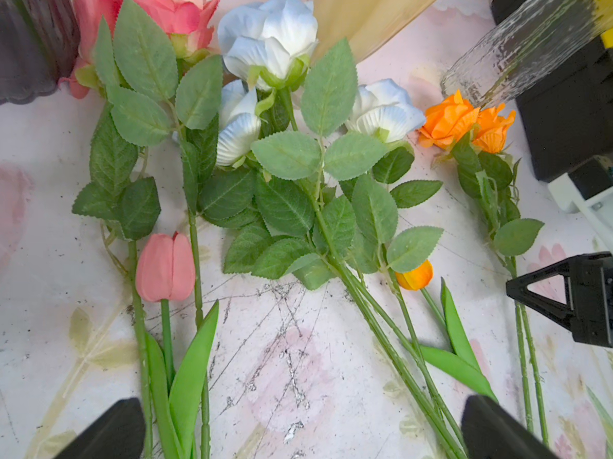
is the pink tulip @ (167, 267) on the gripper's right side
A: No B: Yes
A
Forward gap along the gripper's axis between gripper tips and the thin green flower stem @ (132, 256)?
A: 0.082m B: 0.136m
B
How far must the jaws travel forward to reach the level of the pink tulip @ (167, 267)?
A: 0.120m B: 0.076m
A
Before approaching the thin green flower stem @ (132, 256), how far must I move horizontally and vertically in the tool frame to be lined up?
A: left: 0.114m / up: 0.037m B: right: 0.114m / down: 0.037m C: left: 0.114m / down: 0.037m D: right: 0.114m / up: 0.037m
C
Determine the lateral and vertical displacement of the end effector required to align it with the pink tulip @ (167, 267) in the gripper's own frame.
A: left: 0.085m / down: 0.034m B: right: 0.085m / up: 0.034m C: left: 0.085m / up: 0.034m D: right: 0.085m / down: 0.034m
A
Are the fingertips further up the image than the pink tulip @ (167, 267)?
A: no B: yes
A
